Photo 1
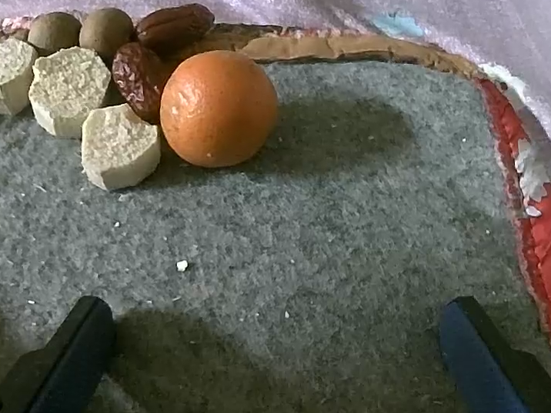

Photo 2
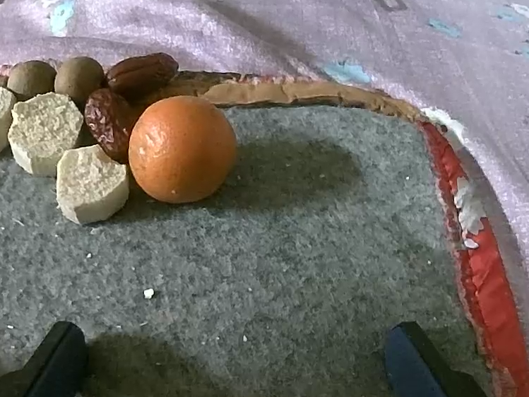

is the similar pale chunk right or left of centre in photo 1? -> left
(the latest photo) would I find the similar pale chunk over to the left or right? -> left
